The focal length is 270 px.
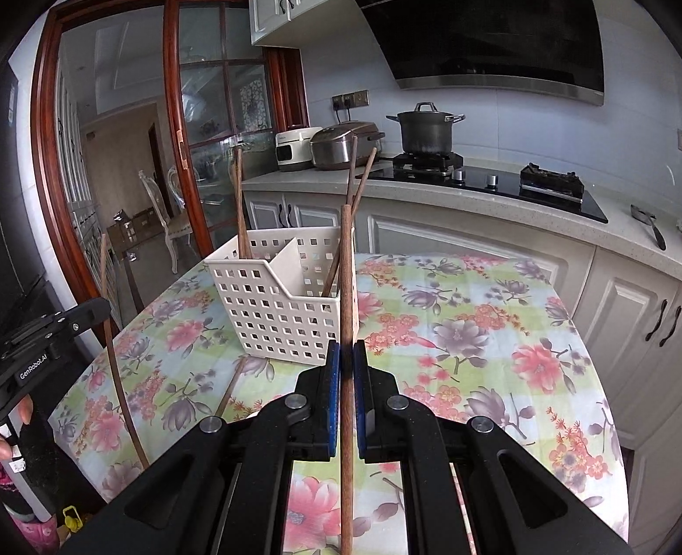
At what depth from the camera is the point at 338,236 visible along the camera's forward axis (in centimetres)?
30.3

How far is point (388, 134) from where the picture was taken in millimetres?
1255

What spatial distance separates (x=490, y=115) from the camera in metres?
0.871

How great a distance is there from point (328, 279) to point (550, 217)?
0.522 meters

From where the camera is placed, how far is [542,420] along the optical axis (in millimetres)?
197

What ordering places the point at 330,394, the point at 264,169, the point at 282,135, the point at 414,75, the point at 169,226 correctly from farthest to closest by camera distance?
the point at 169,226, the point at 264,169, the point at 282,135, the point at 414,75, the point at 330,394

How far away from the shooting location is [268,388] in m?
0.295

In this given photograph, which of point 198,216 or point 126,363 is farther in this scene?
point 198,216

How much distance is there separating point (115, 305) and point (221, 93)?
190.3 centimetres

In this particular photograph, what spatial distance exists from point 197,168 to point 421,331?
146.3cm

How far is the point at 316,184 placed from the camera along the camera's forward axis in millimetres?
934

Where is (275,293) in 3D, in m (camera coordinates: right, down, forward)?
(-0.067, 0.016, 0.268)

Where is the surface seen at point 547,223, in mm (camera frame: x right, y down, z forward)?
(461, -123, 468)

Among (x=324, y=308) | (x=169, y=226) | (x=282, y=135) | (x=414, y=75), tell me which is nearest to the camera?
(x=324, y=308)

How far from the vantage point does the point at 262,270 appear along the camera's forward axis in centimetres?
25.5

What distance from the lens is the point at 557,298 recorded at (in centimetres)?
36.4

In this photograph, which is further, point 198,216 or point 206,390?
point 198,216

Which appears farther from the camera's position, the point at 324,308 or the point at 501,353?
the point at 501,353

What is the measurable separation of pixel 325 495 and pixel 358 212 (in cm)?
82.2

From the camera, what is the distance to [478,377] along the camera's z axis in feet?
0.889

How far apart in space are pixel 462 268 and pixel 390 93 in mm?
1115

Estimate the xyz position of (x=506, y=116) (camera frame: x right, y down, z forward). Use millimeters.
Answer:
(686, -679, 823)

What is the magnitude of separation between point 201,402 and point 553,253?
2.462 feet
